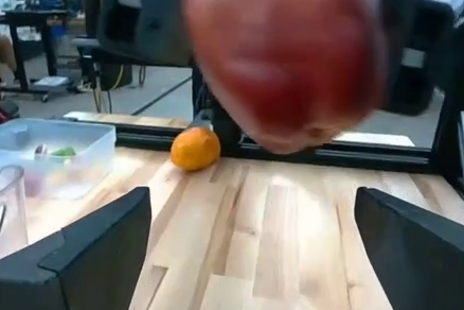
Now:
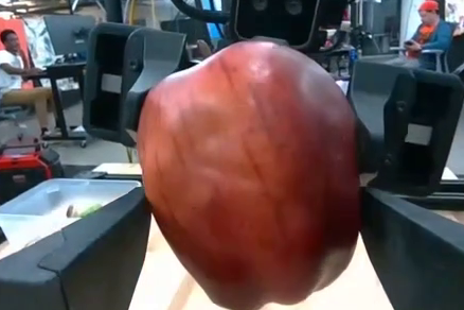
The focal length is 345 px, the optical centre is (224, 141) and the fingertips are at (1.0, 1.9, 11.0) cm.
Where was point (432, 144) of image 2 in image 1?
[425, 67]
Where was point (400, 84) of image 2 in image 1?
[402, 5]
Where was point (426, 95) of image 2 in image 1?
[421, 23]
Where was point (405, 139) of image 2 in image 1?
[401, 62]
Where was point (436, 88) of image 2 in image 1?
[433, 13]
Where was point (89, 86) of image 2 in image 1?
out of view
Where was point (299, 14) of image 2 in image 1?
out of view
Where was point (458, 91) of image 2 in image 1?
[449, 20]
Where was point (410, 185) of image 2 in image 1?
[401, 103]
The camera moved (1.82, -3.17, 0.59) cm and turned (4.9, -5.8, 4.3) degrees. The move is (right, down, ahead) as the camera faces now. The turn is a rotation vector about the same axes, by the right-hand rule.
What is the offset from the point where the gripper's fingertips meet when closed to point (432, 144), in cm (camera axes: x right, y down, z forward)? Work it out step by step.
In image 1: (425, 67)
Lens distortion: small
With the camera's turn undone = (425, 67) rotated by (-4.9, 5.8, -4.3) degrees = (465, 77)
Disparity in y = 77 − 144 = -67 px
Pixels from centre = 77 − 141 = -64 px
Depth = (focal length × move down − pixels from centre × move ahead) / disparity = (345 × (-3.17) − (-64) × 0.59) / (-67) = (-1093.65 − (-37.76)) / (-67) = -1055.89 / (-67) = 15.8 cm
Right of the camera = (x − centre x) × depth / focal length = (432 − 224) × 15.8 / 345 = 9.5 cm
Down from the camera = (y − centre y) × depth / focal length = (144 − 141) × 15.8 / 345 = 0.1 cm
From the fingertips = (right, down, depth) − fingertips = (9.5, 0.1, 15.8) − (1.0, 1.9, 11.0) = (8.5, -1.8, 4.8) cm
If I closed now, would that point be between the fingertips? no
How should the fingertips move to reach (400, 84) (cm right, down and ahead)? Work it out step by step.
In image 1: (402, 5)
Lens distortion: small
With the camera's turn undone = (402, 5) rotated by (-4.9, 5.8, -4.3) degrees = (432, 17)
Disparity in y = 17 − 84 = -67 px
Pixels from centre = 17 − 141 = -124 px
Depth = (focal length × move down − pixels from centre × move ahead) / disparity = (345 × (-3.17) − (-124) × 0.59) / (-67) = (-1093.65 − (-73.16)) / (-67) = -1020.49 / (-67) = 15.2 cm
Right of the camera = (x − centre x) × depth / focal length = (400 − 224) × 15.2 / 345 = 7.8 cm
Down from the camera = (y − centre y) × depth / focal length = (84 − 141) × 15.2 / 345 = -2.5 cm
From the fingertips = (right, down, depth) − fingertips = (7.8, -2.5, 15.2) − (1.0, 1.9, 11.0) = (6.8, -4.4, 4.2) cm
If I closed now, would that point be between the fingertips? no
